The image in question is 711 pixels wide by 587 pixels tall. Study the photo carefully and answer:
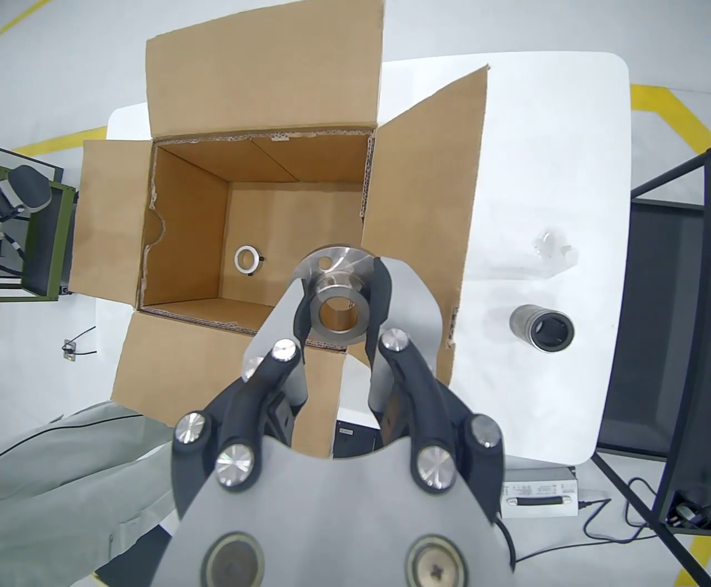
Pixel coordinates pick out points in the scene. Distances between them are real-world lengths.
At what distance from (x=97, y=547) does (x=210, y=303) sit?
0.596 metres

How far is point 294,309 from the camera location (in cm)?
11.0

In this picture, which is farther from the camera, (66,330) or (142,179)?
(66,330)

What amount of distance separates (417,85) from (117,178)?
466 mm

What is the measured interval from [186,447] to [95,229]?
440 millimetres

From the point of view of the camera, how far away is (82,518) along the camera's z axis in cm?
47.3

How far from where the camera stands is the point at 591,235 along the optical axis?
1.131ft

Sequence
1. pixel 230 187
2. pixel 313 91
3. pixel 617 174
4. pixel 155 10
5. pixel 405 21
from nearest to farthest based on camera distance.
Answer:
pixel 313 91, pixel 617 174, pixel 230 187, pixel 405 21, pixel 155 10

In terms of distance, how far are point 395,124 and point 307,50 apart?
12.6 cm

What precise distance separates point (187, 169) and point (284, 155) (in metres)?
0.166

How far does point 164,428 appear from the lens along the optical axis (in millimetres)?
815

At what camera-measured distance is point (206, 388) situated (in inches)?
11.83

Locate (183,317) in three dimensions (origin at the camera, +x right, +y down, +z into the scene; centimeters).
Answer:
(-20.9, 4.4, 33.5)

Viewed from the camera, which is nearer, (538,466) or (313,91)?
(313,91)

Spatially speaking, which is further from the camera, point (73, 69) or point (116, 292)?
point (73, 69)

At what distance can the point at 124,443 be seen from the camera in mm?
682

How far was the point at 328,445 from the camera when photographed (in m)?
0.261

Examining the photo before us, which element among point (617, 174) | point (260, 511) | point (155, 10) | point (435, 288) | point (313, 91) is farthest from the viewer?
point (155, 10)

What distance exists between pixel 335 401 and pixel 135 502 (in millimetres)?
699

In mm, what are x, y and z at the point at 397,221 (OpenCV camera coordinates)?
(45, -54, 231)

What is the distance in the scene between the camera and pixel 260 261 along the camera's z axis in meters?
0.466

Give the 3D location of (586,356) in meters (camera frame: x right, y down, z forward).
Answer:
(0.341, 0.103, 0.350)

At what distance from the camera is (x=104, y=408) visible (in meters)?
0.685
